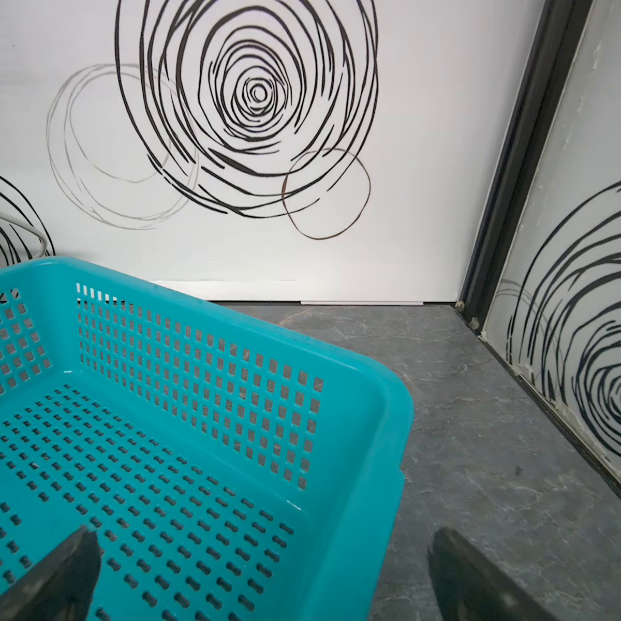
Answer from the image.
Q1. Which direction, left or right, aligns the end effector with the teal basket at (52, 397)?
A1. Left.

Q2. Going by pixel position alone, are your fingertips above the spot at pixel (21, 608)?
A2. Yep.

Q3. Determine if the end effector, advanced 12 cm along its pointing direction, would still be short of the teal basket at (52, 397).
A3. Yep.

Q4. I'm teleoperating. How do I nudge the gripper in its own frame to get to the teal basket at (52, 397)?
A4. Left by 20.1 cm, down by 12.6 cm, forward by 19.2 cm.

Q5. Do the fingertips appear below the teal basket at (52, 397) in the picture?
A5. Yep.

